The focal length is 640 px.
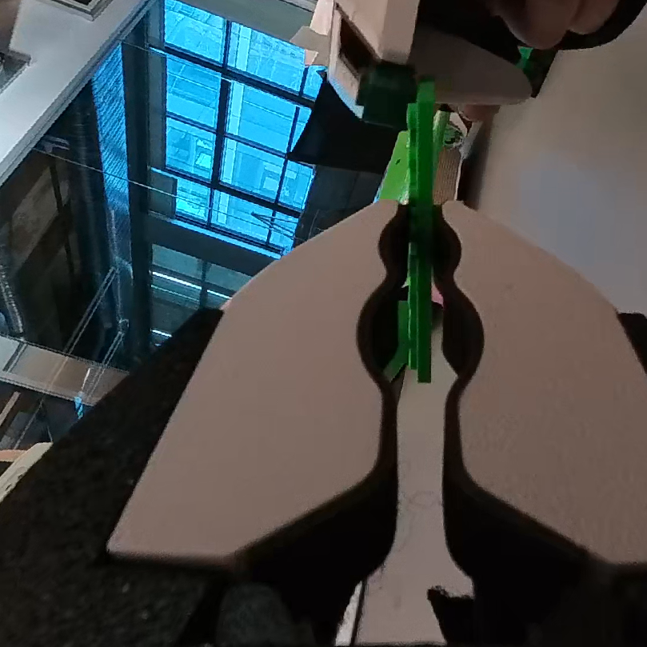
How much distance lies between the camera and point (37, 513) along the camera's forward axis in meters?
0.075

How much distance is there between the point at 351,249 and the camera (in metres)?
0.109

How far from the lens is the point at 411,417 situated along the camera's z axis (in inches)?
21.05

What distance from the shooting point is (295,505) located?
0.072 meters
